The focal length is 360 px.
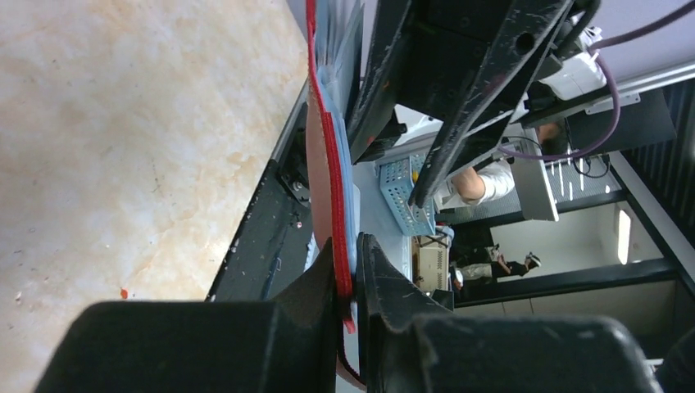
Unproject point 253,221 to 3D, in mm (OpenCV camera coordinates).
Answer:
(-110, 28, 392)

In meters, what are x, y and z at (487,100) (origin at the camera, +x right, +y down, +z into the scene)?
(0.059, -0.042, 0.155)

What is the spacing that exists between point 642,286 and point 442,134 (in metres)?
4.606

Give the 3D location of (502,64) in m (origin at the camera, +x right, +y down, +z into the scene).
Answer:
(0.065, -0.057, 0.152)

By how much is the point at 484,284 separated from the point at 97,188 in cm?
442.2

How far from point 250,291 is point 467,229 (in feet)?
13.914

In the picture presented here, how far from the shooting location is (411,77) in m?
0.207

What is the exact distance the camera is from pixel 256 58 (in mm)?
484

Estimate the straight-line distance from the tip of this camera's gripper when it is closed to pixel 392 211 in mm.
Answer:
759

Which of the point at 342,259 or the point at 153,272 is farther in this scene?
the point at 153,272

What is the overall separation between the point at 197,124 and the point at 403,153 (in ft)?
1.976

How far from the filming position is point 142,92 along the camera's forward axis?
29.5 centimetres

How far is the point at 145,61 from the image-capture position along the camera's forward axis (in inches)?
12.07

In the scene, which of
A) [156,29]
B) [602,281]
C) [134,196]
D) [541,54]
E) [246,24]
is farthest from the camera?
[602,281]

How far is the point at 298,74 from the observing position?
607 mm

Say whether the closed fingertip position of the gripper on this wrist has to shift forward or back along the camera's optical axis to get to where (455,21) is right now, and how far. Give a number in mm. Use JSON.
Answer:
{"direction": "forward", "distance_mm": 31}

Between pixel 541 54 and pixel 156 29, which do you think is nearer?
pixel 541 54

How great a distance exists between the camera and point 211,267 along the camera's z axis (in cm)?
32.2

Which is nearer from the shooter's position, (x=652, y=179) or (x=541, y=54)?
(x=541, y=54)

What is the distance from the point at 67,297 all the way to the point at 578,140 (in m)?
1.008

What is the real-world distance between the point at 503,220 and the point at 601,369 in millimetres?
4526

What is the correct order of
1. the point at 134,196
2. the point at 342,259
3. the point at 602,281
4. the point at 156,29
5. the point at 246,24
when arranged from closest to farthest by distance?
the point at 342,259 → the point at 134,196 → the point at 156,29 → the point at 246,24 → the point at 602,281

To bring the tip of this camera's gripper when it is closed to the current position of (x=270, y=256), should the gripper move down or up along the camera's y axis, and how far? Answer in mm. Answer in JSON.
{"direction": "down", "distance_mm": 49}

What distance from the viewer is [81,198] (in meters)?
0.231

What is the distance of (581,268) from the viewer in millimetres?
3962

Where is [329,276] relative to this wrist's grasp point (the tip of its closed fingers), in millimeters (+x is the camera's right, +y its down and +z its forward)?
(-7, 3, -49)

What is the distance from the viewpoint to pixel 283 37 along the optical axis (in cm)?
58.0
